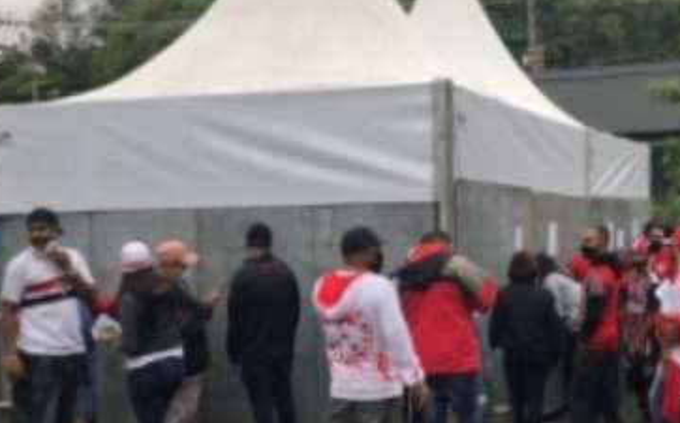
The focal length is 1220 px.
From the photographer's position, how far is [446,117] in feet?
28.7

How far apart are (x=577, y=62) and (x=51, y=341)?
152 ft

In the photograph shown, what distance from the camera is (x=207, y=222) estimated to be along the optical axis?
9.50m

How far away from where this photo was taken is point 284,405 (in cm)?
881

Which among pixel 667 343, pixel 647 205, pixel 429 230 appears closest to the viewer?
pixel 667 343

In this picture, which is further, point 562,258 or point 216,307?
point 562,258

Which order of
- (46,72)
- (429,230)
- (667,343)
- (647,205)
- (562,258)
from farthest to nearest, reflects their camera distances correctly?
1. (46,72)
2. (647,205)
3. (562,258)
4. (429,230)
5. (667,343)

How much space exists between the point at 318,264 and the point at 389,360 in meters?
2.86

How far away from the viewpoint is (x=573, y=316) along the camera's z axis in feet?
30.6

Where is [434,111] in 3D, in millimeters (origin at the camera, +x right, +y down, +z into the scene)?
(683, -714, 8780)

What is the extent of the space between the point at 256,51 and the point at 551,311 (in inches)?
134

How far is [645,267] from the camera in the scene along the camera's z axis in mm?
9565

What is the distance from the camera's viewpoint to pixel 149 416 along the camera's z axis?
750 cm

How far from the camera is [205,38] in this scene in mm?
10820

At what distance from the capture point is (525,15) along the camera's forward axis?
5142cm

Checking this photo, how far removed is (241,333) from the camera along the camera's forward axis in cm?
861

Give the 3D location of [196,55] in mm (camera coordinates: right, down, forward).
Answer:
(-1231, -1338, 10644)

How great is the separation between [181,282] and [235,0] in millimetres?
3959

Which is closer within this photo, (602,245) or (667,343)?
(667,343)

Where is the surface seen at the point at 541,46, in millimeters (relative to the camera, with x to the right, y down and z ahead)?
(8301, -6784, 50142)

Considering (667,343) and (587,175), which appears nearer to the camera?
(667,343)

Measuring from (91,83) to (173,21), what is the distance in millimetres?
6087

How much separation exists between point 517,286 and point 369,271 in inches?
99.7
